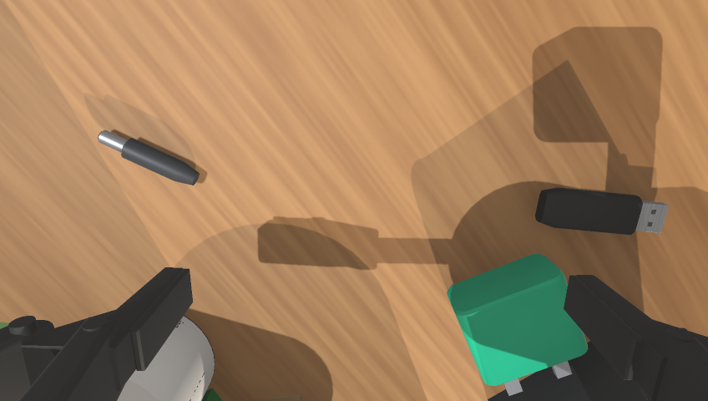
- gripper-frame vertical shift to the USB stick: 0.005 meters up
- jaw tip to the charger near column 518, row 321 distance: 0.075 meters
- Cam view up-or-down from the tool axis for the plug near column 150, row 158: Up
